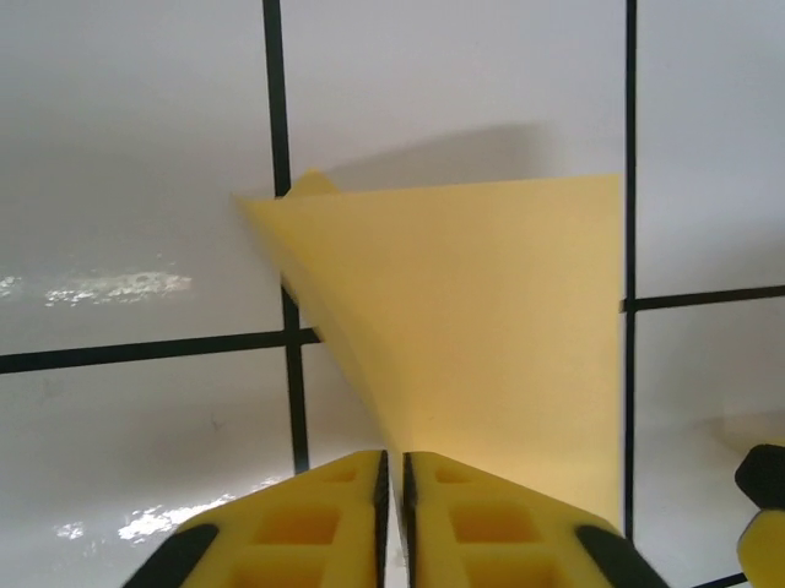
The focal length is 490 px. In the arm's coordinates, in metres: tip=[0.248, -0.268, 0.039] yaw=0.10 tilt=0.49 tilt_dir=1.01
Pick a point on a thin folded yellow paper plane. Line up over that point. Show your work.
Thin folded yellow paper plane: at (491, 319)
Going straight down, the gripper lands at: (357, 420)
Offset right in the picture: about 0.037 m
Offset up in the picture: about 0.024 m
Picture right, in the arm's axes = (cos(yaw), sin(yaw)) = (cos(0.10), sin(0.10)) = (0.995, 0.100)
Picture up, in the arm's axes = (-sin(yaw), cos(yaw)) = (-0.100, 0.995)
Move = offset right * picture right + offset up * picture up = 0.037 * (0.995, 0.100) + 0.024 * (-0.100, 0.995) = (0.034, 0.028) m
New position = tip + move = (0.248, -0.268) + (0.034, 0.028) = (0.282, -0.240) m
Length of the move = sqrt(0.034^2 + 0.028^2) = 0.044 m
Lined up to begin with (within 0.02 m)? 0.044 >= 0.02, so no
